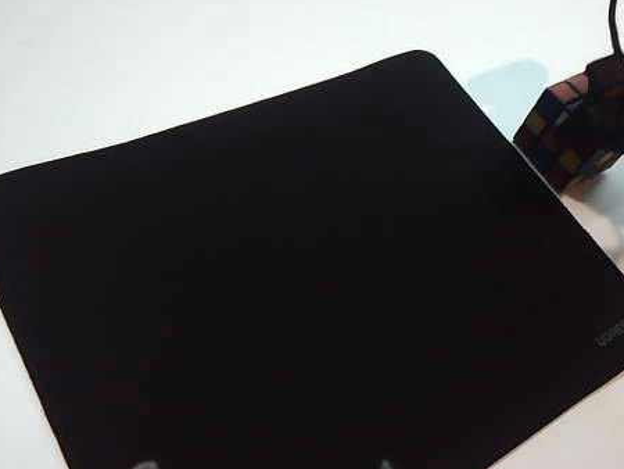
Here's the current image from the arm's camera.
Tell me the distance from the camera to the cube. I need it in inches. 17.6in
